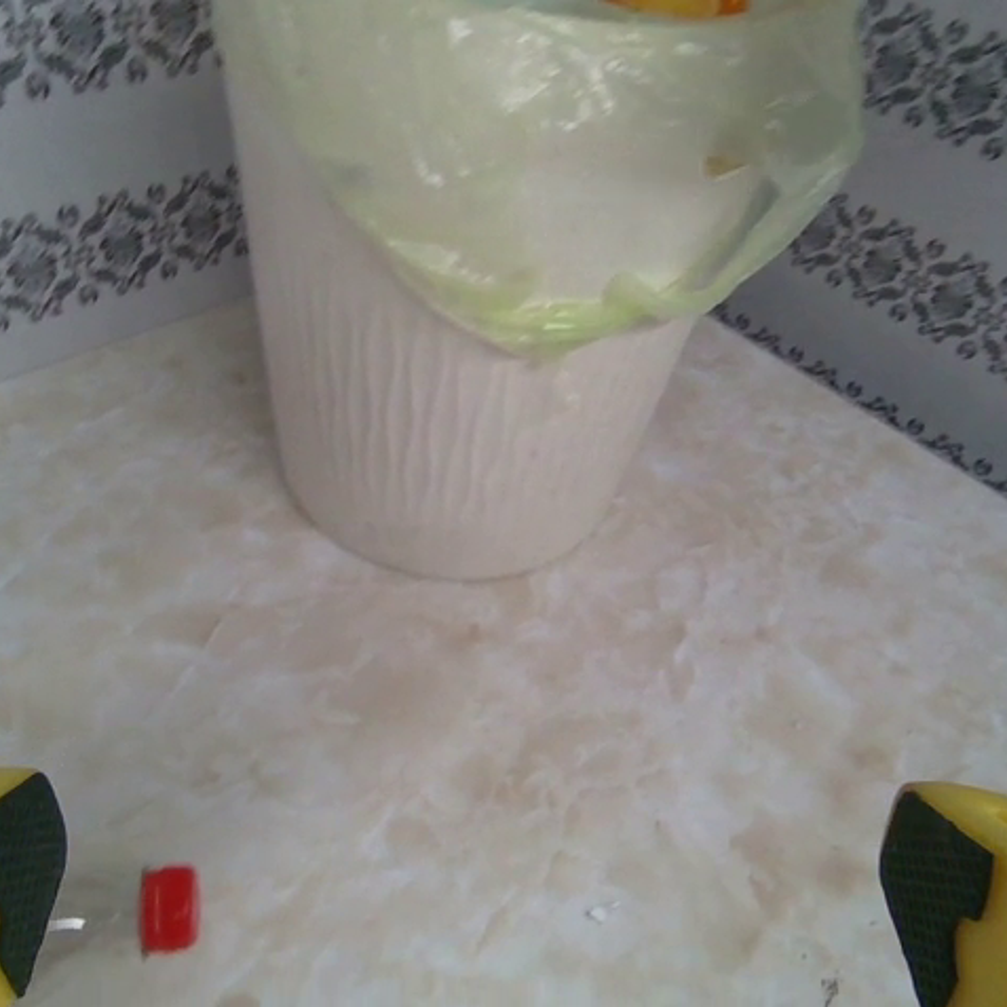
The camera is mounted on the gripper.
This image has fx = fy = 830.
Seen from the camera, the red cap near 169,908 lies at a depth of 30.5 cm.
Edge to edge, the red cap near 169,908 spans 2.1 cm.
